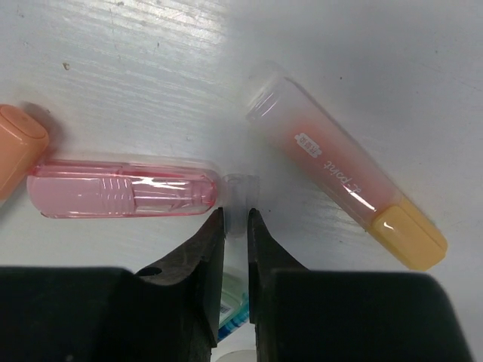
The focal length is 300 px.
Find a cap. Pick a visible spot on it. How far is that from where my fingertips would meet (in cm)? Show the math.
Where the fingertips would meet: at (236, 216), depth ≈ 14.9 cm
Cap: at (404, 231), depth ≈ 13.3 cm
Ahead = object depth - fingertip depth = 13.3 - 14.9 = -1.6 cm
Right of the fingertips ≈ 7.6 cm
Down from the fingertips ≈ 0.5 cm
Total distance = √(ahead² + right² + down²) = √((-1.6)² + 7.6² + 0.5²) = 7.8 cm
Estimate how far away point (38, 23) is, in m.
0.114
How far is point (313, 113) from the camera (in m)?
0.119
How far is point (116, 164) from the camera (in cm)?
13.5
